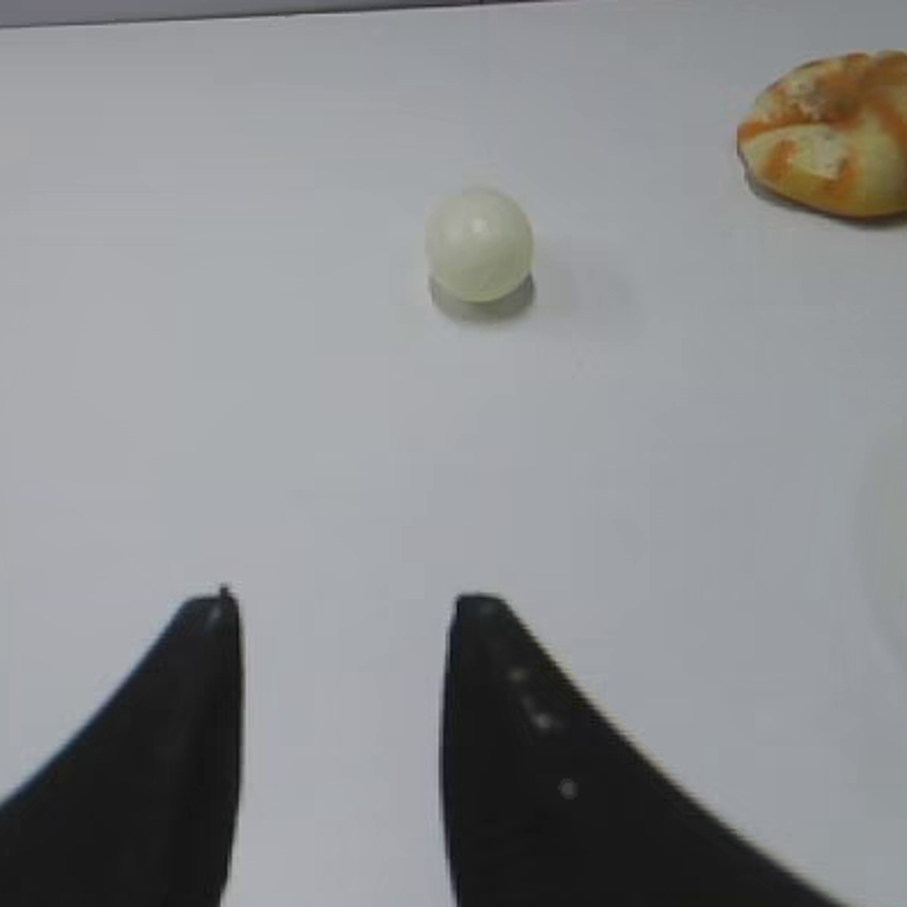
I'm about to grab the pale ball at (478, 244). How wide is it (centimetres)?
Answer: 4.2 cm
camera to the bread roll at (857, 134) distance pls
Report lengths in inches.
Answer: 18.7 in
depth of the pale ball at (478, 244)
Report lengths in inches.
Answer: 17.3 in
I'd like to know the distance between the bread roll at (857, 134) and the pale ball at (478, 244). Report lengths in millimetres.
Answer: 173 mm
